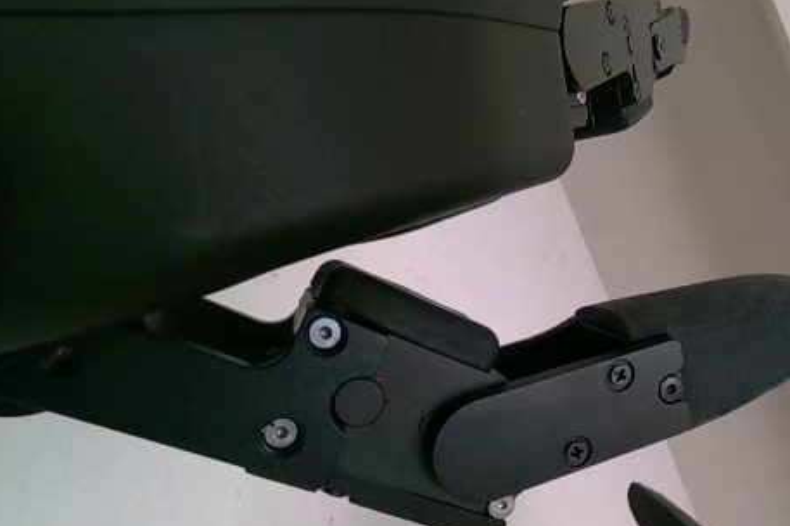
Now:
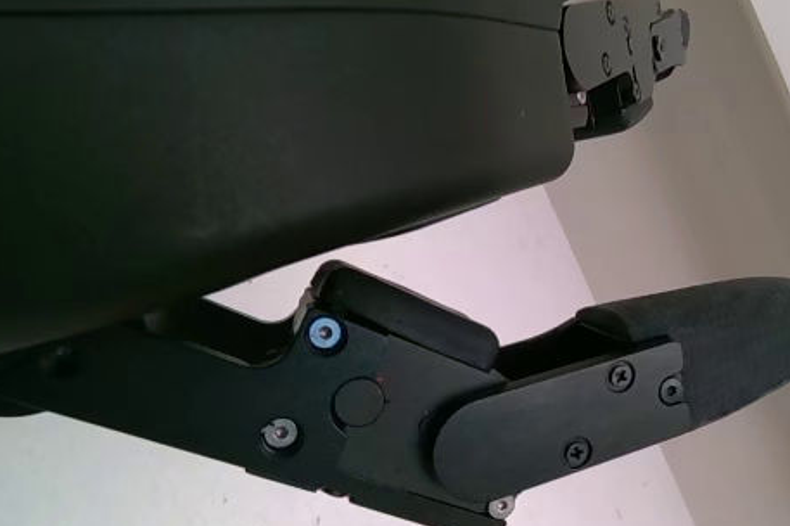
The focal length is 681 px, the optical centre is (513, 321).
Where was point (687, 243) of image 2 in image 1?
[710, 260]
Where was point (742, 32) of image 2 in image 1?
[772, 49]
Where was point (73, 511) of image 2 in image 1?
[83, 497]
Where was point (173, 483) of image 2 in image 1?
[185, 475]
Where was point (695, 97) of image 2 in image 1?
[723, 114]
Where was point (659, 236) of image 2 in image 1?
[682, 252]
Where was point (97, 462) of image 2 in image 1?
[110, 449]
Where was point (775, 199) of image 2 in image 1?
out of view
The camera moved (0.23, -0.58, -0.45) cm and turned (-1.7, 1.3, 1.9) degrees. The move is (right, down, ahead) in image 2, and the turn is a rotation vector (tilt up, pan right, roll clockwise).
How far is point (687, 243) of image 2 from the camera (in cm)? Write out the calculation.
In image 1: (710, 260)
Lens distortion: small
With the camera's turn undone = (710, 260) rotated by (1.7, -1.3, -1.9) degrees = (692, 234)
Shift in y = 234 - 243 = -9 px, too small to triangulate
Estimated depth ≈ 48.0 cm
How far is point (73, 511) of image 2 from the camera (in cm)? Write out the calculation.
In image 1: (83, 497)
Lens distortion: small
With the camera's turn undone = (83, 497) rotated by (1.7, -1.3, -1.9) degrees = (70, 492)
Shift in y = 492 - 511 = -19 px
Pixels from centre = 492 - 321 = 171 px
Depth = (focal length · move down - pixels from centre · move ahead) / shift = (681 · (-0.58) - 171 · (-0.45)) / (-19) = (-394.98 - (-76.95)) / (-19) = -318.03 / (-19) = 16.7 cm
